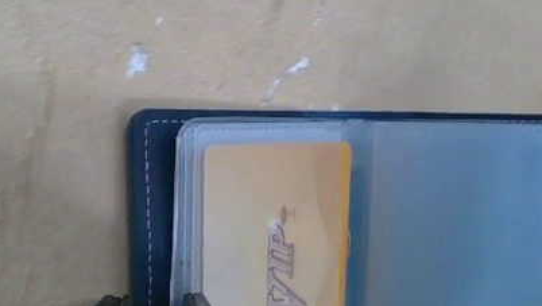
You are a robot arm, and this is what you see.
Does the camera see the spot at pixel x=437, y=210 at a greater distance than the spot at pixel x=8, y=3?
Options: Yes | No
Yes
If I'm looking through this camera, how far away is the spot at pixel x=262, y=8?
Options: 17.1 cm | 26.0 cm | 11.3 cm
17.1 cm
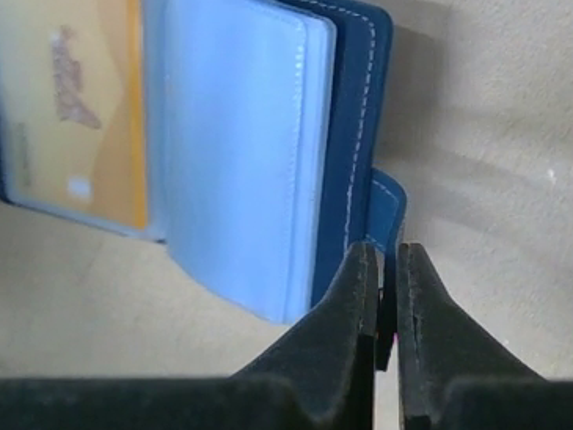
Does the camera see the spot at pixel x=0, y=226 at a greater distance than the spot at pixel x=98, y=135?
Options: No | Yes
Yes
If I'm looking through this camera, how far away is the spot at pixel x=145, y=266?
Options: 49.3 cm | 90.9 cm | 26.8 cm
26.8 cm
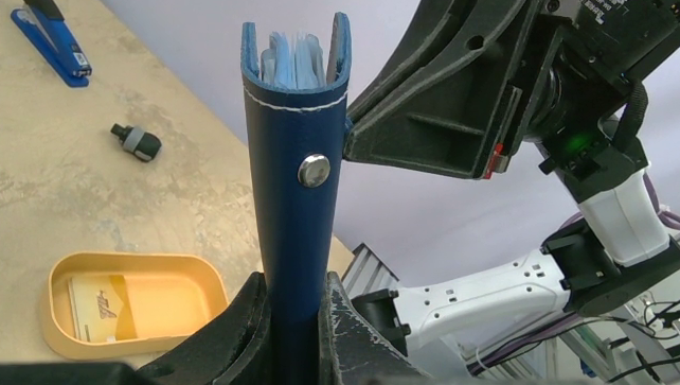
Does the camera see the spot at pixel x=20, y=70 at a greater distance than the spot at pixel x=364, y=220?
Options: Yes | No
No
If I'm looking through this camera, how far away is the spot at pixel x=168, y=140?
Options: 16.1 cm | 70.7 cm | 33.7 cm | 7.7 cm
70.7 cm
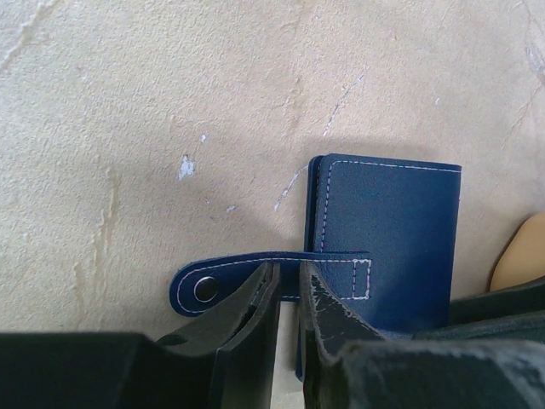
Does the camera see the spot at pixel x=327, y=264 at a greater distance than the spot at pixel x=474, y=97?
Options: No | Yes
No
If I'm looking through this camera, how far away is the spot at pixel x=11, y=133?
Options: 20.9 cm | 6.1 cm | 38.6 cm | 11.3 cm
11.3 cm
